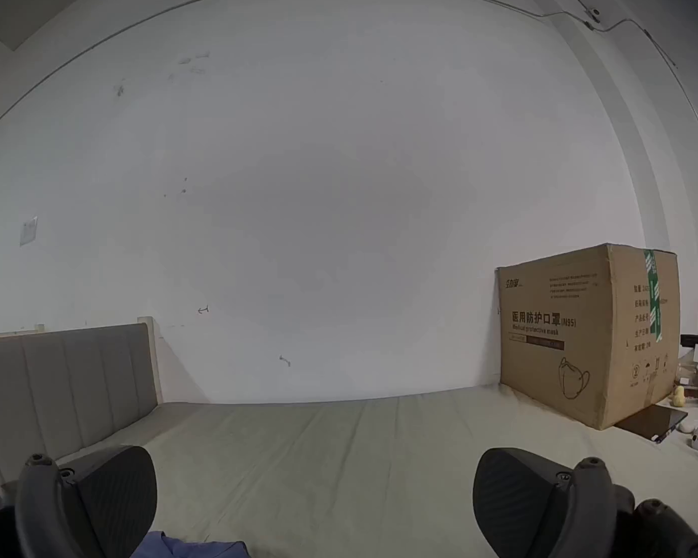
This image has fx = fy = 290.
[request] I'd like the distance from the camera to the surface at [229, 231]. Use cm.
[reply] 110.6 cm.
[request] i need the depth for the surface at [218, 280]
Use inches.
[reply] 42.7 in, roughly.
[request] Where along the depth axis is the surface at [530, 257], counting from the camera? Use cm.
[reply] Approximately 117.8 cm.
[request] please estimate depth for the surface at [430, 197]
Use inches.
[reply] Looks like 46.1 in.
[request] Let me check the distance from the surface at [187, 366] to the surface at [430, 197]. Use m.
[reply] It comes to 1.259 m.
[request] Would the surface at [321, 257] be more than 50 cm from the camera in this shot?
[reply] Yes
